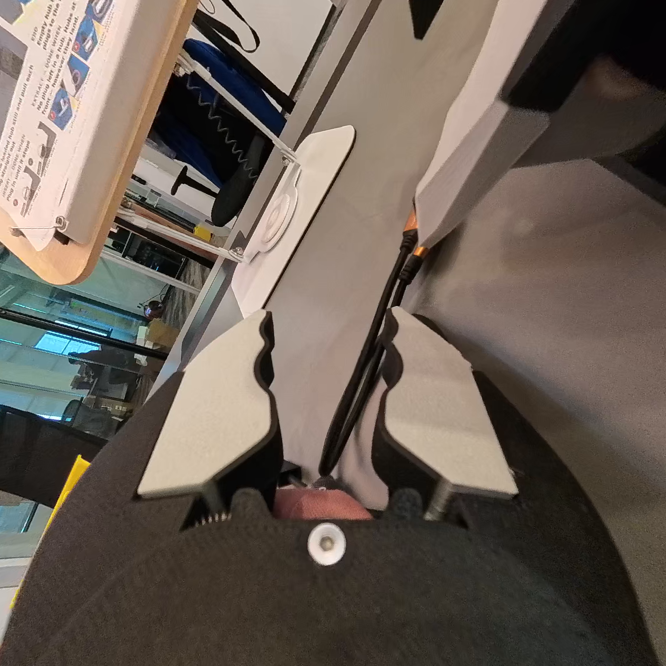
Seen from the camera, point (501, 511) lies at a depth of 0.057 m.
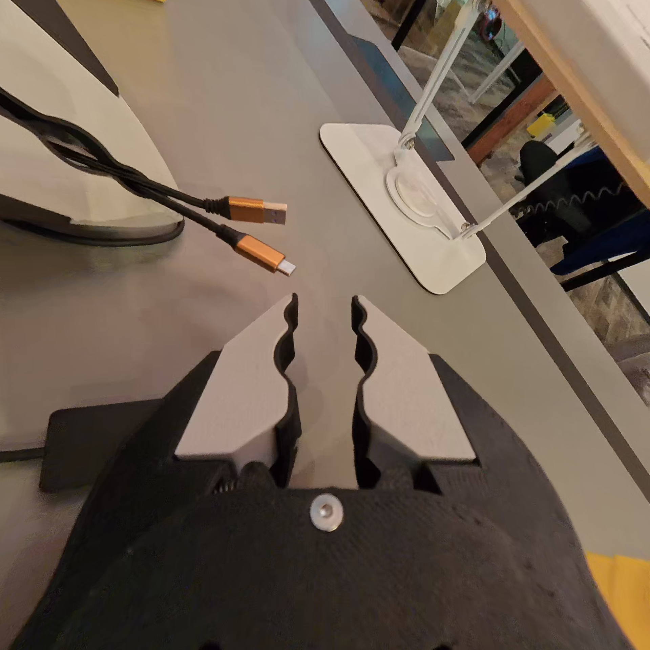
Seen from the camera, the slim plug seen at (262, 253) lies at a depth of 0.126 m.
